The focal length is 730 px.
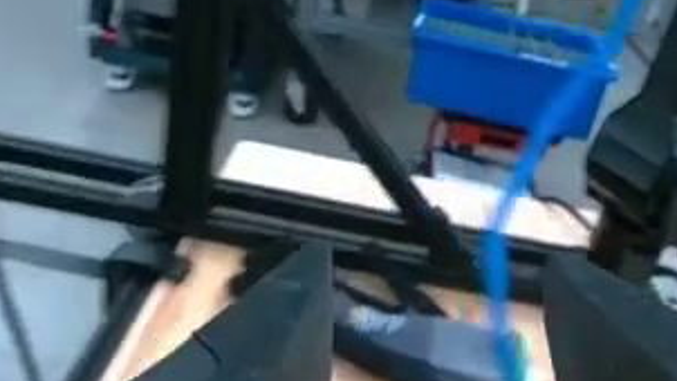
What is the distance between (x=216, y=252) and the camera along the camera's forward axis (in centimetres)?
58.5

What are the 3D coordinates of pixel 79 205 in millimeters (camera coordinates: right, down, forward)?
(-209, 11, 599)

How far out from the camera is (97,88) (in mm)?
2533

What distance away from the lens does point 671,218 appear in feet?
1.777

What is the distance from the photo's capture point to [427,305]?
1.742ft

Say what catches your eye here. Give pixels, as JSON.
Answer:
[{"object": "hanging strand", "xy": [496, 256]}]

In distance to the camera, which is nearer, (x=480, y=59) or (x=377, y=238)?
(x=377, y=238)

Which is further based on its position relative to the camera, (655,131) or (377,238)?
(377,238)

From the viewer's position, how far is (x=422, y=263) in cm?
58.8

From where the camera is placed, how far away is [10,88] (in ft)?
7.961

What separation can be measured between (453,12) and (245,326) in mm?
2212

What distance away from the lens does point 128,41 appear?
2.533 m

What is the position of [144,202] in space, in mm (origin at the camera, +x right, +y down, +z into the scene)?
(-154, 9, 591)

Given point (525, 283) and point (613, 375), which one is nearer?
point (613, 375)

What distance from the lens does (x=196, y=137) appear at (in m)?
0.552

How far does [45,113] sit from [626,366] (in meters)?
2.443

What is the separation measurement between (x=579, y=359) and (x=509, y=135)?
2.071 metres
